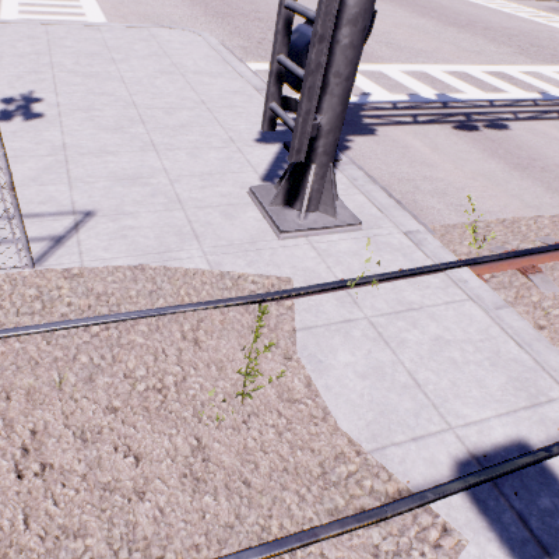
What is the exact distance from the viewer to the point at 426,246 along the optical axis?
552cm

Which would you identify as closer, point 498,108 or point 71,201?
point 71,201

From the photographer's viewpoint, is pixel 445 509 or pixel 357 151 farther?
pixel 357 151

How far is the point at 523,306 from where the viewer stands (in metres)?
5.15

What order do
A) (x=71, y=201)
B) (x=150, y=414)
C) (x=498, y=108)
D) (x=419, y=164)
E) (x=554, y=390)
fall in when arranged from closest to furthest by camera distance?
1. (x=150, y=414)
2. (x=554, y=390)
3. (x=71, y=201)
4. (x=419, y=164)
5. (x=498, y=108)

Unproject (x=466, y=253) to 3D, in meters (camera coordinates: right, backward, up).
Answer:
(2.23, -5.80, 0.29)

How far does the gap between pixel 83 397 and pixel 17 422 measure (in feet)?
1.48

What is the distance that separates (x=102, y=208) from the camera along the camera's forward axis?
5095 millimetres

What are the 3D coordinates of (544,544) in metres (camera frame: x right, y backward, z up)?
(1.67, -2.96, -1.70)

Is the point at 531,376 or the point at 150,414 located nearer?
the point at 150,414

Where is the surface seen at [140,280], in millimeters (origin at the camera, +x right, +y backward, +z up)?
(-1352, -4176, -13)

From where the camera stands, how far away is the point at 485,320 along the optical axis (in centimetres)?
466

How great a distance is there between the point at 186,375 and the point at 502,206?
5.98 m

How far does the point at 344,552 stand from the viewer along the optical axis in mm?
2620

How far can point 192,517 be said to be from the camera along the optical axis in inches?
101

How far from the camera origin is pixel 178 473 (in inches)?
109

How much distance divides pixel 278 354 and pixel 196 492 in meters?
1.41

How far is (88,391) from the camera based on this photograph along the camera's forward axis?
10.2ft

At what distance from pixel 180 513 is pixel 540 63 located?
711 inches

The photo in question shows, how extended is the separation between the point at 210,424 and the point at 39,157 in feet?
15.4

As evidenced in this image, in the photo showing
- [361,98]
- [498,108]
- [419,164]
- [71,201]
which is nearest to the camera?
[71,201]

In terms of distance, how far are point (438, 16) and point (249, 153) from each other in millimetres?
18557

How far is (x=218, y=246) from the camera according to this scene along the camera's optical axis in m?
4.89
